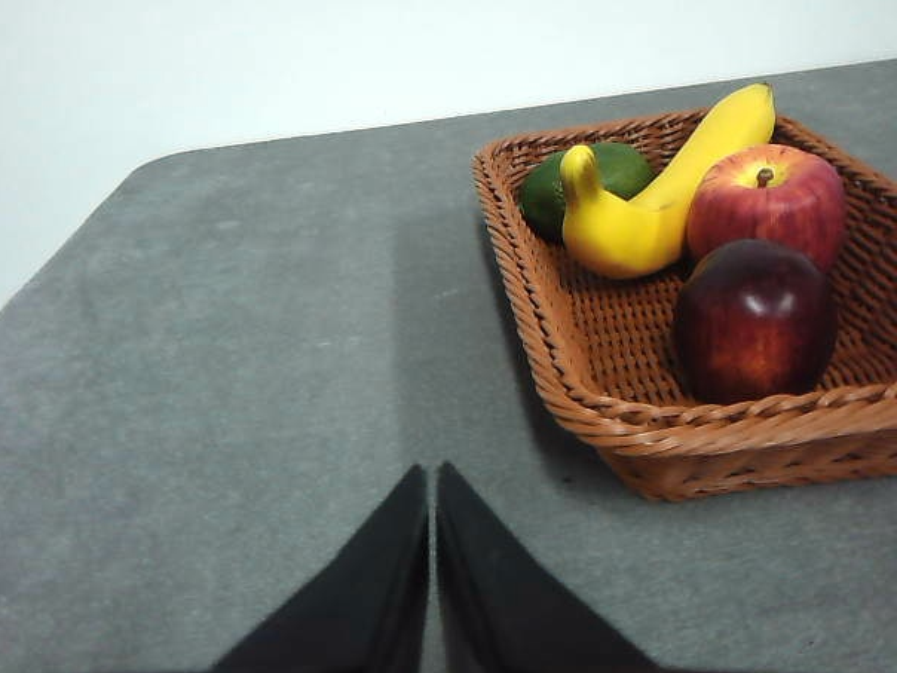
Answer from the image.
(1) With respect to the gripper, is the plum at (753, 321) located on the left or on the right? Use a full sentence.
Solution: With the gripper as reference, the plum at (753, 321) sits to the right.
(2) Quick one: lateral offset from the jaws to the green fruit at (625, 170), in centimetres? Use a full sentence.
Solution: Measured sideways from the fingers, the position of the green fruit at (625, 170) is 11.1 cm right.
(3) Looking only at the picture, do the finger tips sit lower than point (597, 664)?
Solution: No.
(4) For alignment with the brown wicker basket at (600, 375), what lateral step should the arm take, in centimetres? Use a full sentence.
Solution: Measured left/right from the fingertips, the brown wicker basket at (600, 375) sits 7.6 cm right.
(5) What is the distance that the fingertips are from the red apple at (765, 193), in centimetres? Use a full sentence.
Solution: From the end effector fingertips to the red apple at (765, 193) it is 25.1 cm.
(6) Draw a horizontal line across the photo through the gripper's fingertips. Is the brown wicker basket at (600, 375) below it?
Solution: No.
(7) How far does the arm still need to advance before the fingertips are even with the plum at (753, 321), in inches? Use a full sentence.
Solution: Looking down the gripper's axis, the fingertips are behind the plum at (753, 321) by 5.1 in.
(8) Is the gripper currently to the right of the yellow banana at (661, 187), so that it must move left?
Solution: no
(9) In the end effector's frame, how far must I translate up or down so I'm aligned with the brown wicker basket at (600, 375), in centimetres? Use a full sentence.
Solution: The up/down offset of the brown wicker basket at (600, 375) from the tool axis, in the gripper frame, is 6.1 cm down.
